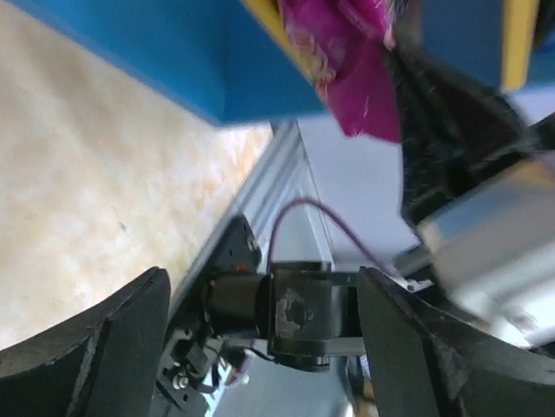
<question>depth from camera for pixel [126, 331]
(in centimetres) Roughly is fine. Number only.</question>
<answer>10</answer>
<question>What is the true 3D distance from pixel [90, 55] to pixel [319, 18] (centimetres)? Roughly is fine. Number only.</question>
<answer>18</answer>
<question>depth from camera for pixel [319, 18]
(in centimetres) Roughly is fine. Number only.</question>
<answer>23</answer>
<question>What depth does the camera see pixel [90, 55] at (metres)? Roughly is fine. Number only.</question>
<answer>0.32</answer>
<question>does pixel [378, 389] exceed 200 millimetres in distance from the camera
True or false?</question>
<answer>false</answer>
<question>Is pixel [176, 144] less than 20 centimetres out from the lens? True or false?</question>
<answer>false</answer>
